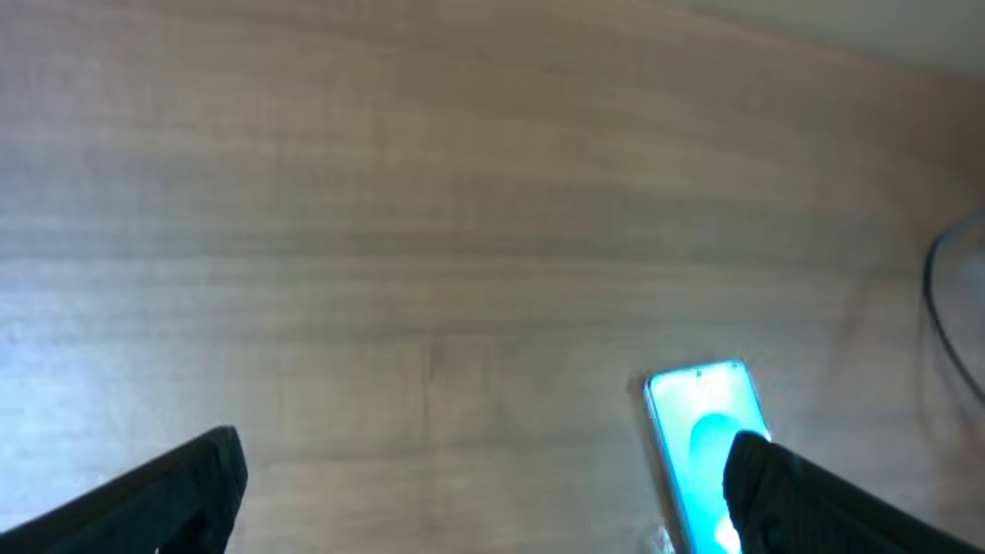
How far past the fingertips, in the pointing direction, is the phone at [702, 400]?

around 14.3 cm

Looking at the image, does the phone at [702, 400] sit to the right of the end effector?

yes

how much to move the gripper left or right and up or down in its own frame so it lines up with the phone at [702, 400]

right by 11.4 cm; down by 10.6 cm

